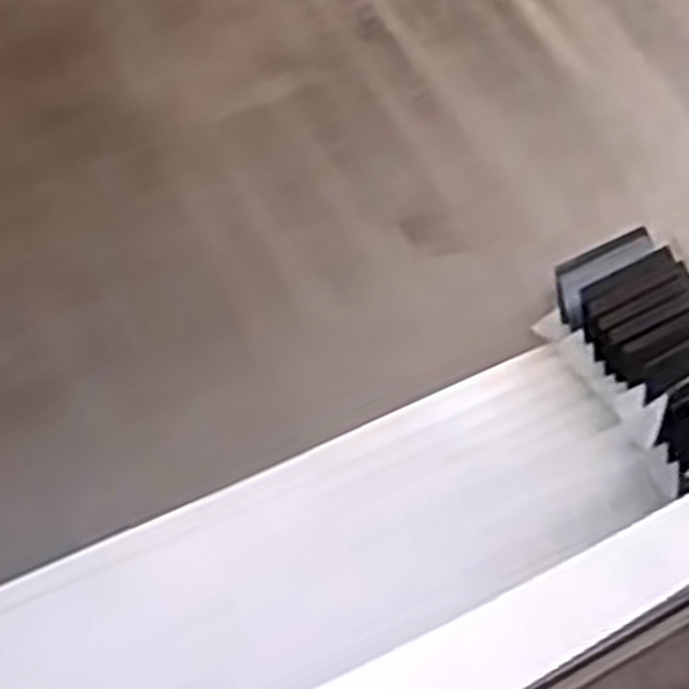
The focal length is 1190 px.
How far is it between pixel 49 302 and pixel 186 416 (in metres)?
0.10

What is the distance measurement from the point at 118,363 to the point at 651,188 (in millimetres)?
297

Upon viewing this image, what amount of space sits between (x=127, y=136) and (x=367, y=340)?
17.8 centimetres

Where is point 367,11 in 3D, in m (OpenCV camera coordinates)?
(0.014, -0.192, 0.696)

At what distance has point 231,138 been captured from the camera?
25.69 inches

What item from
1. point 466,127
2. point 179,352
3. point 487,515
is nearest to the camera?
point 487,515

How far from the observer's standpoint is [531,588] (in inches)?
20.86

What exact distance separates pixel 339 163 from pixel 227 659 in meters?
0.28

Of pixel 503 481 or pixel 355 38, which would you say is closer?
pixel 503 481

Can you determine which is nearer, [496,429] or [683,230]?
[496,429]

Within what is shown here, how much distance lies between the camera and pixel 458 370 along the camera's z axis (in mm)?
596

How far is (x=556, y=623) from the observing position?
526 millimetres

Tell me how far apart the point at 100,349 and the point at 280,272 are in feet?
0.33

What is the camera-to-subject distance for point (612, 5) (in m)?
0.69

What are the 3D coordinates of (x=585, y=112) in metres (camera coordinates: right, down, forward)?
(0.135, -0.130, 0.669)

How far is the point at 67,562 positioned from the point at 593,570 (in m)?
0.24

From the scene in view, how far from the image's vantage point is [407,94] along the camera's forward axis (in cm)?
67.2

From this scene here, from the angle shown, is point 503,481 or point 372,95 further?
point 372,95

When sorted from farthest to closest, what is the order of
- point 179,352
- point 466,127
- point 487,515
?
point 466,127 → point 179,352 → point 487,515

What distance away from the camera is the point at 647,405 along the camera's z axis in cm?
56.6

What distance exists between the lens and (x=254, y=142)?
652 millimetres

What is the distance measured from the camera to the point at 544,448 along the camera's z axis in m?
0.56

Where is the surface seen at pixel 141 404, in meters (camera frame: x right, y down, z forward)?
(-0.100, 0.029, 0.587)
